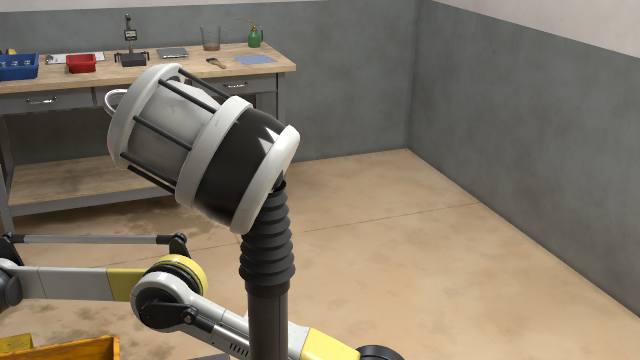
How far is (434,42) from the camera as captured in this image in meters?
4.197

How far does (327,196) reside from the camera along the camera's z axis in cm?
396.3

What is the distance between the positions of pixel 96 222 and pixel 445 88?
2.409 meters

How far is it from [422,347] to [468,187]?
5.439ft

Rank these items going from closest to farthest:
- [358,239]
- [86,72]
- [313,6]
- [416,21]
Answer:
[86,72], [358,239], [313,6], [416,21]

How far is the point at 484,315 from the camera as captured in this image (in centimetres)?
284.4

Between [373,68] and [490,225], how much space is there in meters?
1.456

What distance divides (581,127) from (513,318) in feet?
3.326

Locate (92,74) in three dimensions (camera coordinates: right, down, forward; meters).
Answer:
(-1.192, -0.553, 3.185)

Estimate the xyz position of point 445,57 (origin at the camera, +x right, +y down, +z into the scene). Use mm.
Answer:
(845, -825, 4094)

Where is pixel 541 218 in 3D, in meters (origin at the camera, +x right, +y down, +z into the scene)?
(1.240, 0.216, 3.403)

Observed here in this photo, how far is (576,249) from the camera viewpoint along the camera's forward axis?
10.429ft

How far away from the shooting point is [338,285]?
9.985ft

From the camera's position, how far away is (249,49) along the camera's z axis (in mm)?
3793

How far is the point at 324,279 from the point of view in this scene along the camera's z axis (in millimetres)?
3090

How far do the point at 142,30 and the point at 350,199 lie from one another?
1665 millimetres

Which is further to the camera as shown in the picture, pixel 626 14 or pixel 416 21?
pixel 416 21

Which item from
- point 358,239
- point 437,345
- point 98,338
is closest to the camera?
point 98,338

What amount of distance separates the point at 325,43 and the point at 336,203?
1.133 meters

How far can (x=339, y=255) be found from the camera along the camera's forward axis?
3.303 m

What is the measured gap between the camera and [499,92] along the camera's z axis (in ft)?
11.822

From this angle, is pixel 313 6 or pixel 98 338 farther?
pixel 313 6

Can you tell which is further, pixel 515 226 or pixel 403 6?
pixel 403 6
